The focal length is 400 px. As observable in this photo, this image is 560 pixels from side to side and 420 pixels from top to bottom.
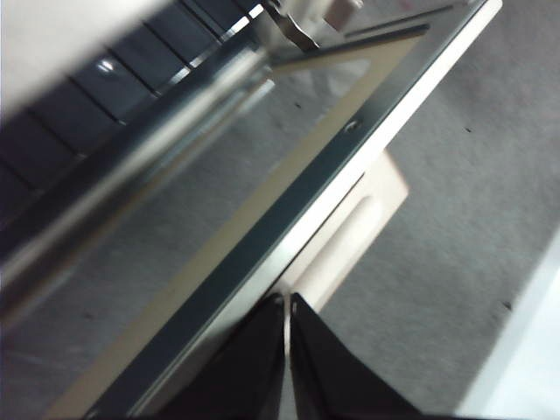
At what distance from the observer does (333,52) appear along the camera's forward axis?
211mm

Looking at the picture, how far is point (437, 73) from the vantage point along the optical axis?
11.9cm

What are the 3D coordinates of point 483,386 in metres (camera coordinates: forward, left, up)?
(0.326, -0.161, -0.144)

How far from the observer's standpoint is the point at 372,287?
316mm

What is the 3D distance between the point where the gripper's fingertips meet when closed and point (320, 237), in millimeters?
26

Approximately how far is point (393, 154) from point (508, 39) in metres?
0.191

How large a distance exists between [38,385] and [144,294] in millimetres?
80

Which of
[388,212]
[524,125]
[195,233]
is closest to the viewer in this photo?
[388,212]

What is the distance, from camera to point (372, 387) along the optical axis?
72 millimetres

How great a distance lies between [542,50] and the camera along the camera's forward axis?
414 millimetres

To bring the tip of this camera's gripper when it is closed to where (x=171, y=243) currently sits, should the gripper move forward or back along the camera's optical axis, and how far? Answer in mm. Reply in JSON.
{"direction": "forward", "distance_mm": 157}

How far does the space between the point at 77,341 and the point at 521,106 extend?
0.430m

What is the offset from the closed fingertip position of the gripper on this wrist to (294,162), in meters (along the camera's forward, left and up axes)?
(0.012, -0.002, 0.046)

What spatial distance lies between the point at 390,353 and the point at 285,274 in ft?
0.773

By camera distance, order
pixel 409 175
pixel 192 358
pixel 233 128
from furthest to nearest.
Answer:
pixel 409 175
pixel 233 128
pixel 192 358

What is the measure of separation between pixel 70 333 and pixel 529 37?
1.618 ft

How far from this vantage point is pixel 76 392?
122mm

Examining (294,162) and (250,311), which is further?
(294,162)

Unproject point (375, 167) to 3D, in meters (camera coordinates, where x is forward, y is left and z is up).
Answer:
(0.142, -0.032, 0.015)

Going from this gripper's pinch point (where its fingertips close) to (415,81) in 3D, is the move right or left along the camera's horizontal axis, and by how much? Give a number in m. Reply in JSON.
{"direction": "right", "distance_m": 0.036}

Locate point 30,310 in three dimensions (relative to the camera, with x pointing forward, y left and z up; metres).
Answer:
(0.250, 0.161, -0.063)

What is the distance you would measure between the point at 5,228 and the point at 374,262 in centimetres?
25.7

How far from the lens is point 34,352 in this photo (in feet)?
0.810

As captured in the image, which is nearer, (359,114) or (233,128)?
(359,114)

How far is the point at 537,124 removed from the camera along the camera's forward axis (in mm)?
394

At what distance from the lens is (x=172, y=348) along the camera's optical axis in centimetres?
9.9

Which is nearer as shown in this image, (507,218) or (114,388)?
(114,388)
